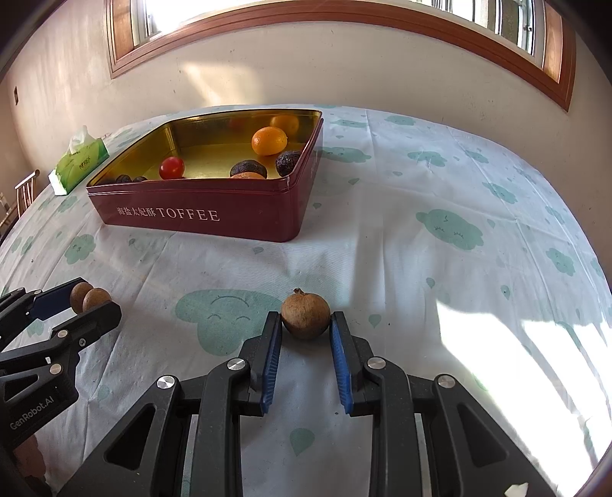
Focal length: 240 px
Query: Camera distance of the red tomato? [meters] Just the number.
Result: 0.216
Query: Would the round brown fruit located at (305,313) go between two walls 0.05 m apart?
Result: Yes
